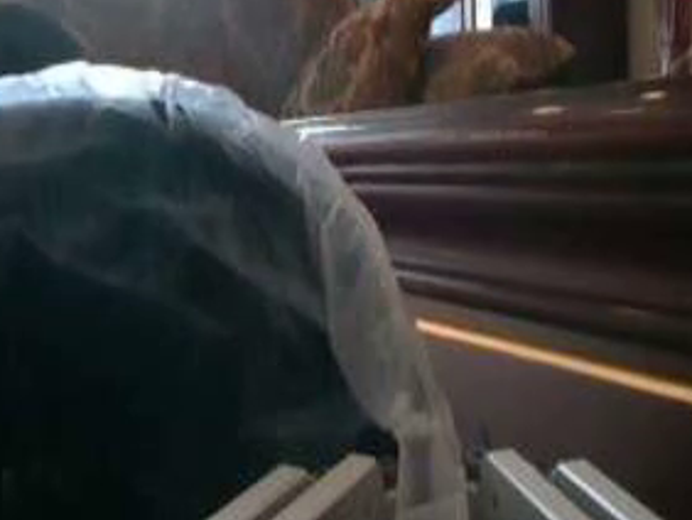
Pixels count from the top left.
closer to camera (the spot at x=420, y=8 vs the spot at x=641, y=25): the spot at x=420, y=8
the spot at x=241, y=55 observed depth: 6 ft
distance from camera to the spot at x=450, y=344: 2 ft
